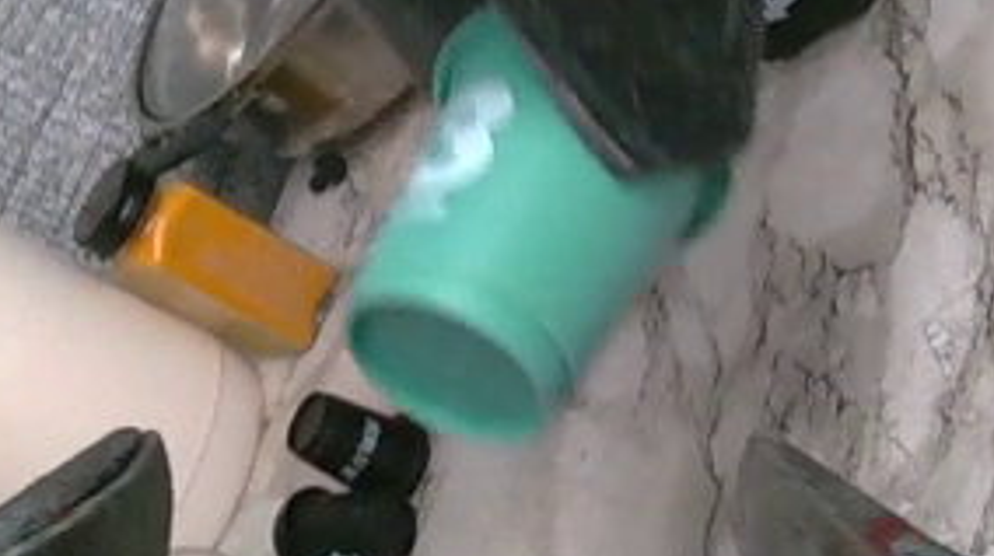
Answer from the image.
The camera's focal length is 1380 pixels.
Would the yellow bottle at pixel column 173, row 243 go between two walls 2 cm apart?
no
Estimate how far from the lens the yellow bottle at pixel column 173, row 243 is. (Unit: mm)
around 560 mm
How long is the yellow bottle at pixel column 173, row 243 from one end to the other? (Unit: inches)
around 4.3 in
